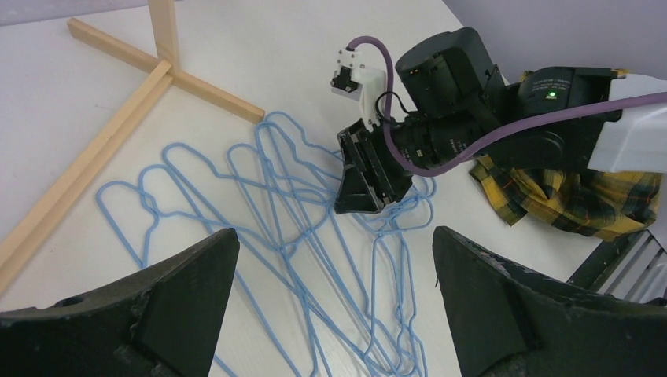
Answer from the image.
left or right from the jaws to the wooden rack post: Left
remaining fingertip advance to the wooden rack post: 0.08 meters
